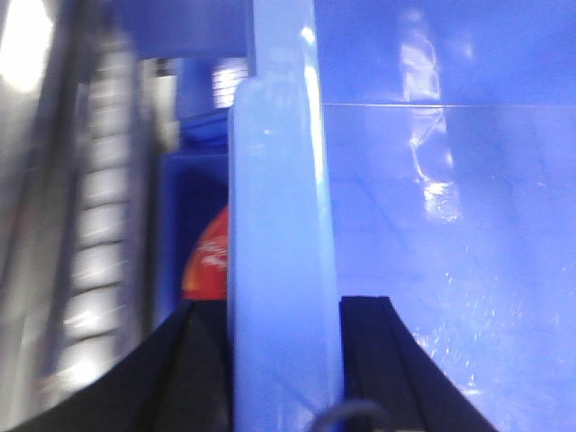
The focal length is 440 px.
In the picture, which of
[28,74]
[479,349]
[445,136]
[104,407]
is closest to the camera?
[104,407]

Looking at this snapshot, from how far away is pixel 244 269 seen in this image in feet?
0.292

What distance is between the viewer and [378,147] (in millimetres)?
305

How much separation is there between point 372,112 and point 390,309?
0.234m

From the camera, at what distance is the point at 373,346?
86mm

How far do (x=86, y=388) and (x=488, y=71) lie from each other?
296mm

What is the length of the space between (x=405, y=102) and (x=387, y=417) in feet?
0.889

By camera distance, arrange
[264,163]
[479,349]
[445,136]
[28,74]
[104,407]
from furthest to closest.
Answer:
[28,74]
[445,136]
[479,349]
[264,163]
[104,407]

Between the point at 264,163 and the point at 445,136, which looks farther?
the point at 445,136

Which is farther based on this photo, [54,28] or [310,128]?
[54,28]

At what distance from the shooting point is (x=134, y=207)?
15.25 inches

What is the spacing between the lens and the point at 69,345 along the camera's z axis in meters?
0.320

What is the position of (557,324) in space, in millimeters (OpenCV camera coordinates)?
(174, 79, 279)

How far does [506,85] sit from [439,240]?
0.383 feet

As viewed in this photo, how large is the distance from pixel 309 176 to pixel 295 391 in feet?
0.138

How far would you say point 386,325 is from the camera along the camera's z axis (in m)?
0.092

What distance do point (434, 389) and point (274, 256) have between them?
37mm

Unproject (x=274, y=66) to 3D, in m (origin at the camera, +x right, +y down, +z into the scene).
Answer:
(-0.001, -0.031, 0.105)

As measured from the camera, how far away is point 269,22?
0.354 feet

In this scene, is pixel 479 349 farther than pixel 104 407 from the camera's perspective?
Yes

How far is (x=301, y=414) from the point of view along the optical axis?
0.080 metres

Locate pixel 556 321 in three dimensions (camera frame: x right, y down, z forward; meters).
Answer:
(0.173, 0.078, 0.280)

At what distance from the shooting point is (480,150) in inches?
12.32
